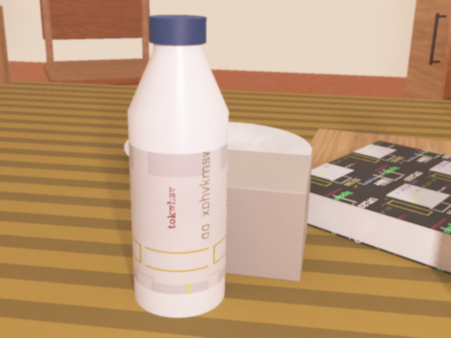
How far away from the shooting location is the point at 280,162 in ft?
1.290

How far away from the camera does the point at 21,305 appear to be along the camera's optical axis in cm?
32.8

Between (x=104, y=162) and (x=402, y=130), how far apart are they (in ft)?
1.246

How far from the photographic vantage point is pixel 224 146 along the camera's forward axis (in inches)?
11.98

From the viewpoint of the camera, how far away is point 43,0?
6.914 ft

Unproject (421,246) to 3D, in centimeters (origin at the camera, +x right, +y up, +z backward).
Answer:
(13.2, -5.2, -37.9)

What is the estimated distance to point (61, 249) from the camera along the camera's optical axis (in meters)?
0.395

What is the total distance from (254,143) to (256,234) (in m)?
0.284

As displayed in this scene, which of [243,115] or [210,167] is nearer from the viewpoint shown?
[210,167]

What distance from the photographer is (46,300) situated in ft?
1.095

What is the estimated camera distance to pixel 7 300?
13.10 inches

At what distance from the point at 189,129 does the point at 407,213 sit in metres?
0.187

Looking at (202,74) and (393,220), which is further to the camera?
(393,220)

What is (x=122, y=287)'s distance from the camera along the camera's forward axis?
0.349 m

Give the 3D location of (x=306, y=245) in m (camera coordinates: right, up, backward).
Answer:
(0.059, -0.055, -0.408)

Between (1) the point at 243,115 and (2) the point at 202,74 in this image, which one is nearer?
(2) the point at 202,74

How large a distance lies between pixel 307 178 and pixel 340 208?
0.212ft

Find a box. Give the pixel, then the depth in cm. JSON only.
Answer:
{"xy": [266, 213], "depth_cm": 34.8}
